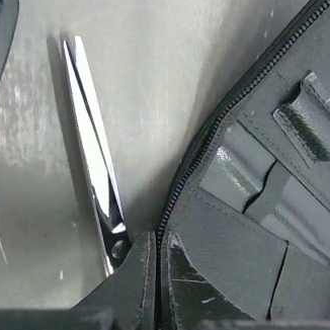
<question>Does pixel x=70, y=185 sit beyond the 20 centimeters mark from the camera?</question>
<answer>No</answer>
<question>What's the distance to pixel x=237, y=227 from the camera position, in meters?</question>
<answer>0.189 meters</answer>
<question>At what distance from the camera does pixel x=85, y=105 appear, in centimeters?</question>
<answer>12.5 centimeters</answer>
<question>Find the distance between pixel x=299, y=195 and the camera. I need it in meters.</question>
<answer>0.215 meters</answer>
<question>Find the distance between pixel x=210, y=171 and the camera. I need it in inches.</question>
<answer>6.7 inches</answer>
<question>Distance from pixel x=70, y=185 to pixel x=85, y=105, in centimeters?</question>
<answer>2.6 centimeters</answer>
